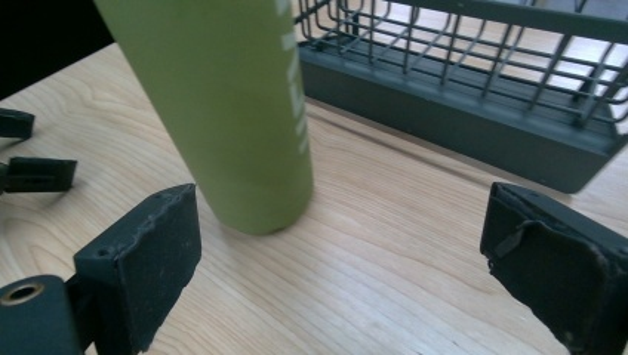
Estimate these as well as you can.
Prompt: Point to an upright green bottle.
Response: x=222, y=104

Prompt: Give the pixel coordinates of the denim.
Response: I'd need a view that shows the denim, and this one doesn't.

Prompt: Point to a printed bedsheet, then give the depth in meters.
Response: I can't find the printed bedsheet in this picture.

